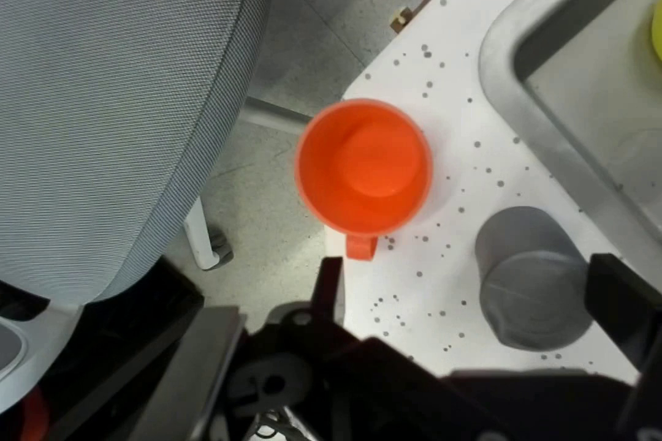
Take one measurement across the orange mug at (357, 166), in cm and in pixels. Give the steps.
True span ≈ 5.7 cm
Edges: (311, 120), (410, 219)
Apparent span = sqrt((410 - 311)^2 + (219 - 120)^2) = 140 px
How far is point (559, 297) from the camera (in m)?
0.162
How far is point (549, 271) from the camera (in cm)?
16.1
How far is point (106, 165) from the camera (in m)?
0.363
